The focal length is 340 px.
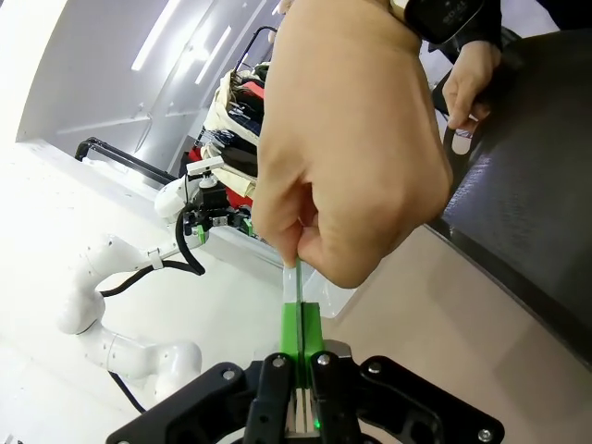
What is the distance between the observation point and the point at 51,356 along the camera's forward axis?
6.720ft

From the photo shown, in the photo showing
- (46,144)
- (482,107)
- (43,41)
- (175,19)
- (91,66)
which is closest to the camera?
(482,107)

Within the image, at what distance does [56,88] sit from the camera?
65.23 inches

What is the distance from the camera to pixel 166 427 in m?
0.08

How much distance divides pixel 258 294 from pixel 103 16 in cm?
215.2

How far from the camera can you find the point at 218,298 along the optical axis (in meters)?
1.87

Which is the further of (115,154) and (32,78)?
(115,154)

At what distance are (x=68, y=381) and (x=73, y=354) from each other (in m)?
0.39

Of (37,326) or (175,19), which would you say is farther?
(175,19)

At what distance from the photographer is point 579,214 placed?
193mm

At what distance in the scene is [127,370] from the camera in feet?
2.40

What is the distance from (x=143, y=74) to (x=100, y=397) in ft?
10.02

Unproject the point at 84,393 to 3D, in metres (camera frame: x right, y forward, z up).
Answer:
(-1.837, 2.225, -1.420)

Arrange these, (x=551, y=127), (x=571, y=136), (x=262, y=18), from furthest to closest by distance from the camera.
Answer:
(x=262, y=18) → (x=551, y=127) → (x=571, y=136)

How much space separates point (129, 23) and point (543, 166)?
2863 millimetres

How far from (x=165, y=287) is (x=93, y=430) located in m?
1.62

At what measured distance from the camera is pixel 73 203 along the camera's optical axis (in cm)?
164.8

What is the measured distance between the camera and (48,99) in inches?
64.19

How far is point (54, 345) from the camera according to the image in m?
2.01

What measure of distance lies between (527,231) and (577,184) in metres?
0.06

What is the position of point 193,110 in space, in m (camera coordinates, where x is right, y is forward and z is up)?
(-1.830, 5.492, 2.114)

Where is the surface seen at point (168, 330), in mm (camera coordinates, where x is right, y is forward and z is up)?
(-782, 1877, -618)

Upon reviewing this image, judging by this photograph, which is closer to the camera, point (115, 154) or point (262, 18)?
point (115, 154)
